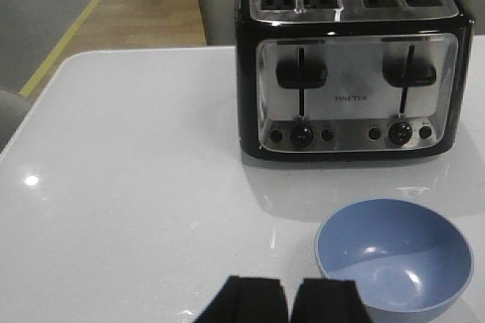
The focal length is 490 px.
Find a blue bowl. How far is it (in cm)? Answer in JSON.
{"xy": [406, 258], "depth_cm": 48.0}
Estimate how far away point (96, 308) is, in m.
0.452
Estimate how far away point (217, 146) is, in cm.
64.6
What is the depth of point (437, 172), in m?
0.595
